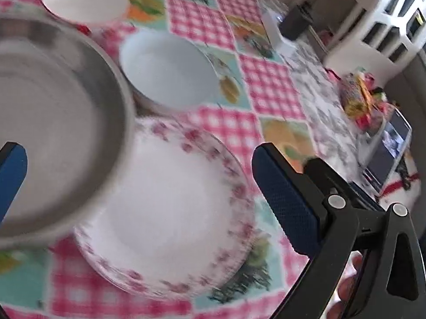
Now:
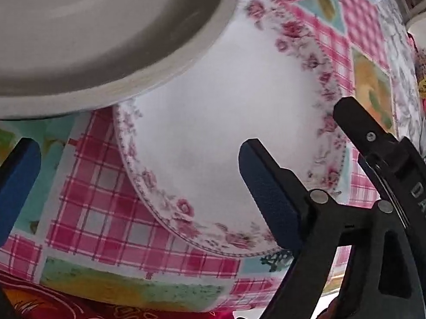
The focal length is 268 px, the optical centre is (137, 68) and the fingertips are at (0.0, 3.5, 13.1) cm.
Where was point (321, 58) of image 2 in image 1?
[221, 148]
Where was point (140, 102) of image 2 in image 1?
[88, 219]
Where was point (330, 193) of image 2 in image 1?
[250, 243]
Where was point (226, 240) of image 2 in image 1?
[169, 290]
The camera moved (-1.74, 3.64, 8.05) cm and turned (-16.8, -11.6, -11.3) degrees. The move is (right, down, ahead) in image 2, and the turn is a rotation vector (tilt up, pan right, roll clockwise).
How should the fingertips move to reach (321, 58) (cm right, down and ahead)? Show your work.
Match in image 1: (221, 148)
Lens distortion: too large to triangulate
Depth ≈ 17.8 cm
Right of the camera ≈ 14.8 cm
Down from the camera ≈ -0.8 cm
From the fingertips = (right, down, depth) − fingertips = (14.8, -0.8, 17.8) − (0.0, 3.5, 13.1) = (14.8, -4.3, 4.7) cm
Would closing now pinch that exact spot? no
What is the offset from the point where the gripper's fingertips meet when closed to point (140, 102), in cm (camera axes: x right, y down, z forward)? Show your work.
Match in image 1: (88, 219)
Lens distortion: too large to triangulate
Depth ≈ 14.7 cm
Right of the camera = (x − centre x) × depth / focal length = (140 − 137) × 14.7 / 268 = 0.2 cm
Down from the camera = (y − centre y) × depth / focal length = (102 − 68) × 14.7 / 268 = 1.9 cm
From the fingertips = (right, down, depth) − fingertips = (0.2, 1.9, 14.7) − (0.0, 3.5, 13.1) = (0.2, -1.6, 1.6) cm
Would closing now pinch that exact spot? no
